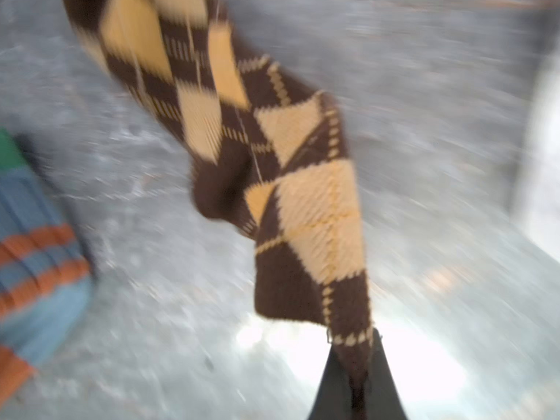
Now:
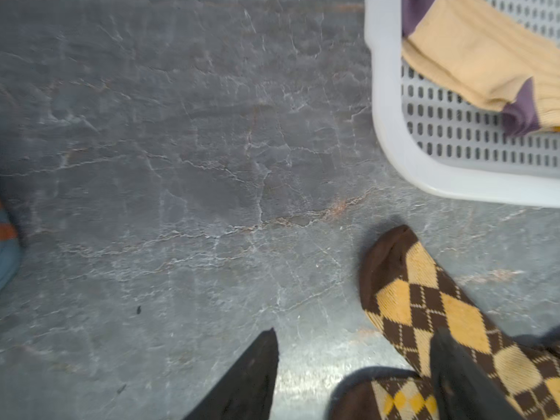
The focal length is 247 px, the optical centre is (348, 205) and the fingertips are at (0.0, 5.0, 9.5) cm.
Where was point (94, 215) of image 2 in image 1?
[167, 254]
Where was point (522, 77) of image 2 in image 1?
out of view
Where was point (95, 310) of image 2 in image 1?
[166, 357]
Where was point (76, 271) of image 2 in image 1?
[147, 312]
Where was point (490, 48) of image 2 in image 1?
out of view
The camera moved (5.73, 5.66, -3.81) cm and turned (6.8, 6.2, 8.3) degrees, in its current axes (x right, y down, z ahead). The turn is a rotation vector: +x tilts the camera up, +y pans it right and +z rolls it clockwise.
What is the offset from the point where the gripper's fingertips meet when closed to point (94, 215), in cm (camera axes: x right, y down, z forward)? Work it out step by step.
In image 1: (167, 254)
Lens distortion: small
Without the rotation = (167, 254) rotated by (-6.8, -6.2, -8.3) degrees = (126, 323)
Disparity in y = 323 - 215 = 108 px
Pixels from centre = 323 - 205 = 118 px
Depth = (focal length · move down - pixels from centre · move ahead) / disparity = (247 · 5.66 - 118 · (-3.81)) / 108 = (1398.02 - (-449.58)) / 108 = 1847.6 / 108 = 17.1 cm
Right of the camera = (x - centre x) · depth / focal length = (94 - 348) · 17.1 / 247 = -17.6 cm
Down from the camera = (y - centre y) · depth / focal length = (215 - 205) · 17.1 / 247 = 0.7 cm
Offset = (right, down, depth) - fingertips = (-17.6, 0.7, 17.1) - (0.0, 5.0, 9.5) = (-17.6, -4.3, 7.6) cm
Between the fingers? no
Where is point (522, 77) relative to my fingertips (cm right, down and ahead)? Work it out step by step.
In image 1: out of view, so can't triangulate
Estimated depth ≈ 22.3 cm
Right of the camera ≈ 15.8 cm
Down from the camera ≈ -10.9 cm
Offset = (right, down, depth) - fingertips = (15.8, -10.9, 22.3) - (0.0, 5.0, 9.5) = (15.8, -15.9, 12.8) cm
Between the fingers? no
